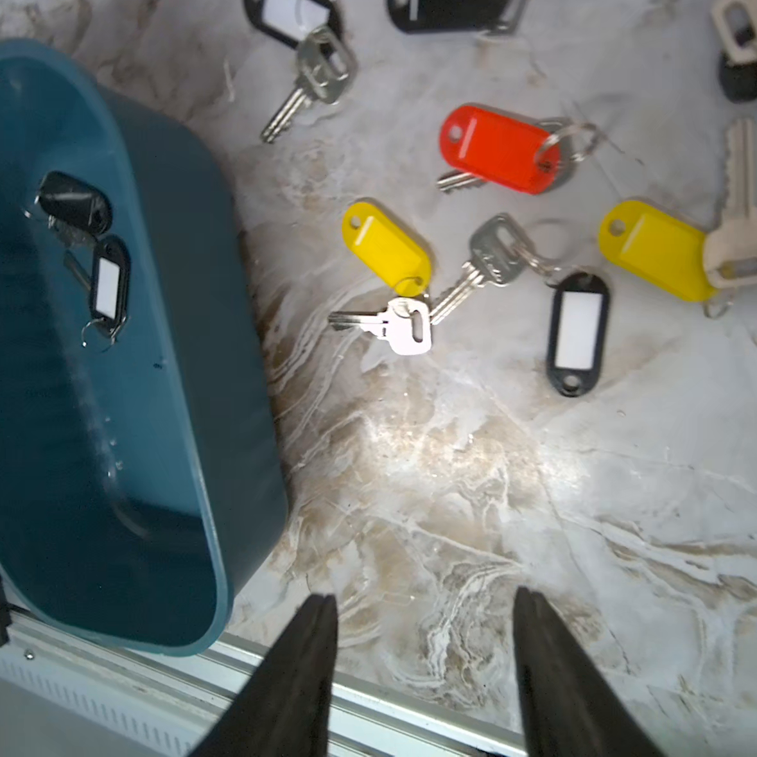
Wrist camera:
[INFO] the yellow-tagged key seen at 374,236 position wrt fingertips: left by 25 millimeters; up by 51 millimeters; forward by 135 millimeters
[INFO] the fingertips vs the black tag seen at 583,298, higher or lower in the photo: lower
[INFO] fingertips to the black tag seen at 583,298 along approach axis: 104 millimeters
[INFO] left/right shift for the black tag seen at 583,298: right by 61 millimeters
